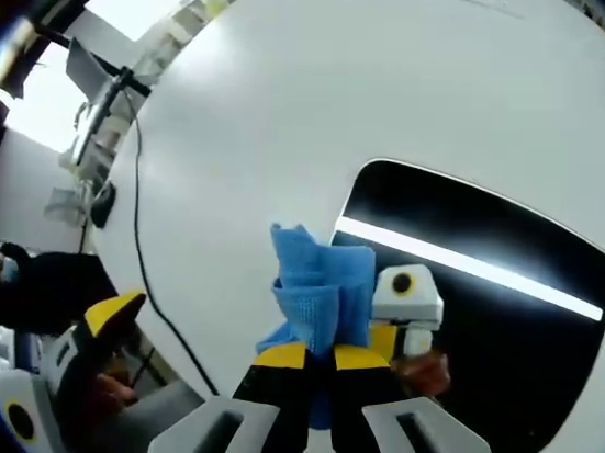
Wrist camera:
[request] Okay, the blue cloth at column 324, row 282 versus the spot at pixel column 163, row 312: which one's closer to the camera? Reply in plain English.
[reply] Closer: the blue cloth at column 324, row 282
[request] Give the range difference of the spot at pixel column 414, row 274 relative to the spot at pixel column 241, row 396. Measure in inches. A rough figure will do. Reply in plain English.
[reply] Depth difference is 2 inches.
[request] What's the straight distance from the spot at pixel column 266, row 241 over to the blue cloth at column 324, row 282 (inches)? A rough figure will do. Reply in plain English.
[reply] 3 inches
[request] dist the spot at pixel column 359, row 163 to the spot at pixel column 363, row 244 (inches)? A rough figure will do. Reply in plain English.
[reply] 2 inches
[request] how far away is the spot at pixel column 266, row 241 from the camera in this shot
Measure in inches. A rough figure will do. Reply in plain English.
[reply] That's 7 inches.
[request] Looking at this photo, what's the depth of the spot at pixel column 359, row 163 (inches)? A rough figure will do. Reply in plain English.
[reply] It's roughly 6 inches from the lens.
[request] How far does the spot at pixel column 241, row 396 sit from the spot at pixel column 423, row 295 (inches)? A rough figure will do. Reply in plain English.
[reply] Straight line: 4 inches.
[request] The spot at pixel column 423, row 295 nearer to the lens than the spot at pixel column 363, row 244?
[reply] yes
